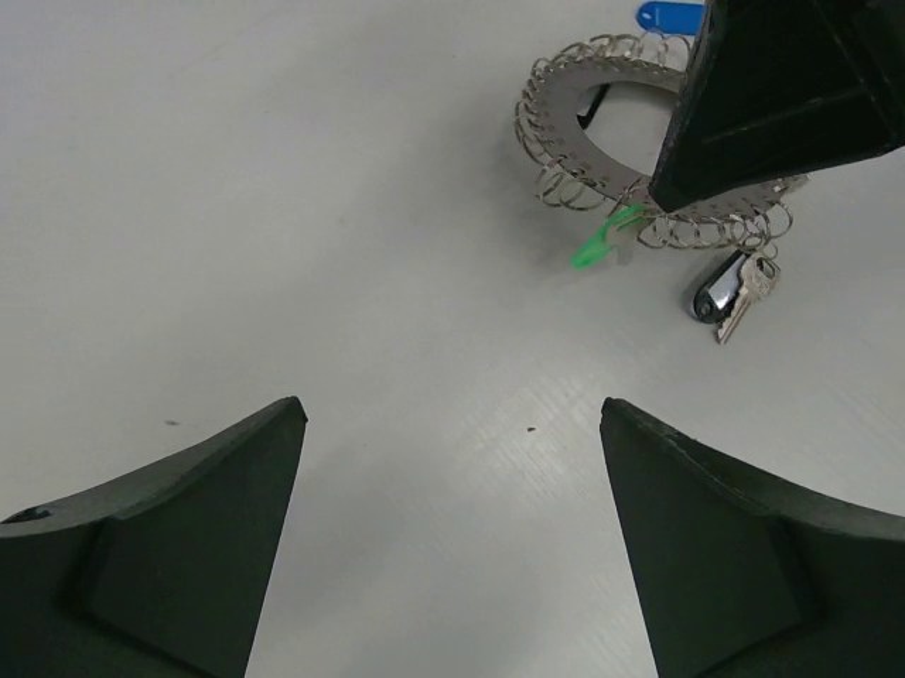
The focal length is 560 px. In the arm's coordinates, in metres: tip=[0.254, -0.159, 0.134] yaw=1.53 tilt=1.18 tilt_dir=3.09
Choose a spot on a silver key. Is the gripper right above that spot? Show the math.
Silver key: pixel (758, 274)
Where the gripper would land: (451, 456)
Offset right in the image: about 0.162 m
Offset up in the image: about 0.094 m
Image right, in the arm's axes = (cos(yaw), sin(yaw)) = (cos(1.53), sin(1.53)) = (0.041, 0.999)
Image up, in the arm's axes = (-sin(yaw), cos(yaw)) = (-0.999, 0.041)
Move = offset right * image right + offset up * image up = 0.162 * (0.041, 0.999) + 0.094 * (-0.999, 0.041) = (-0.087, 0.166) m
New position = tip + move = (0.254, -0.159) + (-0.087, 0.166) = (0.167, 0.007) m
Length of the move = sqrt((-0.087)^2 + 0.166^2) = 0.187 m
Lined up (within 0.02 m)? 0.187 >= 0.02, so no
